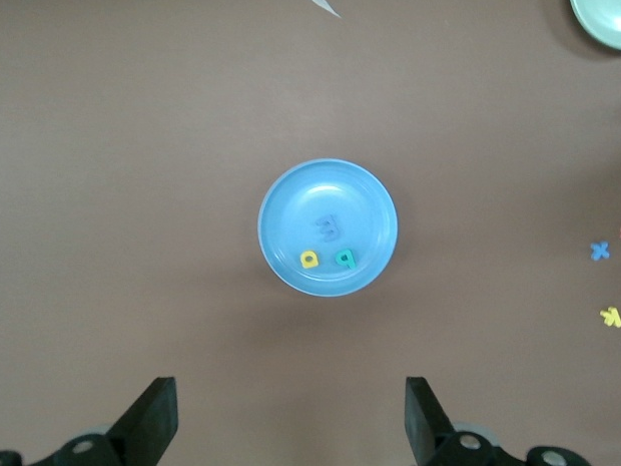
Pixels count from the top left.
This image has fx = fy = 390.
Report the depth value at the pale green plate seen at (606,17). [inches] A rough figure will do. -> 21in.
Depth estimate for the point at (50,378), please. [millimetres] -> 612mm.
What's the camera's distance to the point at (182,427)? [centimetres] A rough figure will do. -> 63cm.
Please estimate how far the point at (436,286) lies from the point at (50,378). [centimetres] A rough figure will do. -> 62cm.
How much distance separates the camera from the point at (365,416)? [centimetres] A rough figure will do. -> 62cm.
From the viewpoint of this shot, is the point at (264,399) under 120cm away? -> Yes.
